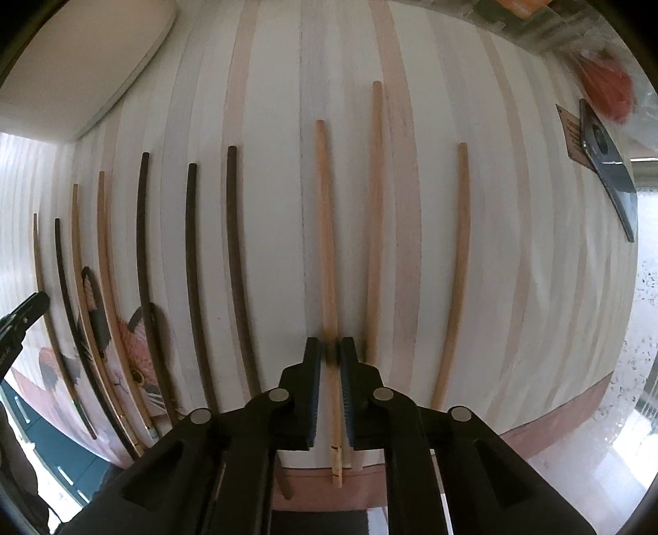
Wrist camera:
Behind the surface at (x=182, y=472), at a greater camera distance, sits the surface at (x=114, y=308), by 7.8 centimetres.
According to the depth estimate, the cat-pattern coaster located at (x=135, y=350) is 12.3 centimetres from the camera.
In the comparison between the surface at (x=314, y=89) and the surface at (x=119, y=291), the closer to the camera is the surface at (x=314, y=89).
